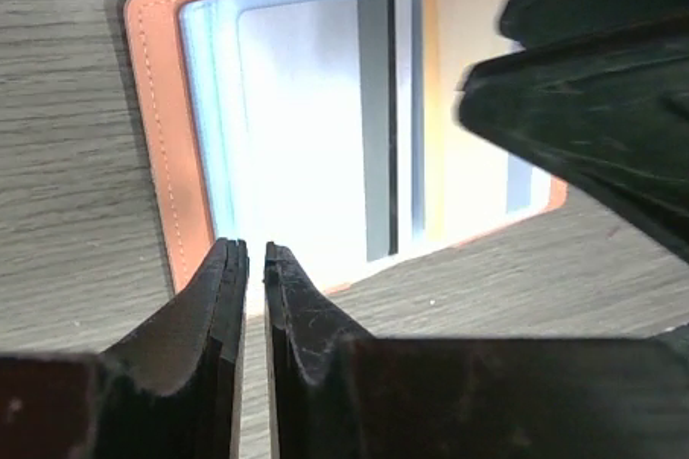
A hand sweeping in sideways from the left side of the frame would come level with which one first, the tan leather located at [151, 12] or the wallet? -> The tan leather.
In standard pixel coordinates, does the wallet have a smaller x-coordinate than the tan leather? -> No.
